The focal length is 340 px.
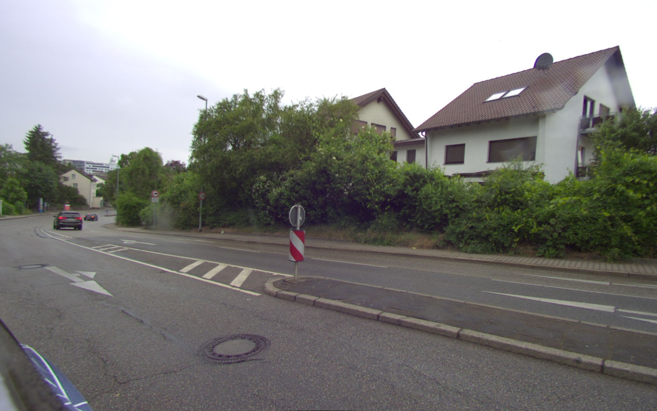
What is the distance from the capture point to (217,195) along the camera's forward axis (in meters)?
25.9

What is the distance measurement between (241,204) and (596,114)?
2468cm

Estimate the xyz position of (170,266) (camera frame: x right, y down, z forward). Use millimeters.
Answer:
(-4246, 1678, 9514)

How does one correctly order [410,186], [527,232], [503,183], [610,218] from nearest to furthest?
[610,218]
[527,232]
[503,183]
[410,186]

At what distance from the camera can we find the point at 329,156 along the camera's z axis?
56.3 feet

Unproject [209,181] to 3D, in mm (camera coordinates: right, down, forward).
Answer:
(-7653, -1506, 22956)

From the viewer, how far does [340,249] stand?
15078 mm

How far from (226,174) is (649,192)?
23.7 m

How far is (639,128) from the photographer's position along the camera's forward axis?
12.7m

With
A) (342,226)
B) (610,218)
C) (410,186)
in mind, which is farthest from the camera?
(342,226)

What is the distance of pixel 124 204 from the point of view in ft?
141

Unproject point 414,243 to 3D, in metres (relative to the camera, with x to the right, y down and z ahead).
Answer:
(3.93, 1.63, 14.75)

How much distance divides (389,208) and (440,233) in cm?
290

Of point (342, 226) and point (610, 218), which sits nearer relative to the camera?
point (610, 218)

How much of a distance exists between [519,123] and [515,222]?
1101 cm

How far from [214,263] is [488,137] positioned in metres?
19.2

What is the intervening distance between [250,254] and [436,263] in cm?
661

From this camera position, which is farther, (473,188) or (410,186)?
(410,186)

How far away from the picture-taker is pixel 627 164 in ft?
36.0

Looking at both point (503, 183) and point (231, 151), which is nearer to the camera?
point (503, 183)

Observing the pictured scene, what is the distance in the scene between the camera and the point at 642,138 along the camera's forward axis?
12.7 m

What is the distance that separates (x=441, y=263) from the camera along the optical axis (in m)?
11.0

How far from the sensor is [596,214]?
10791 mm
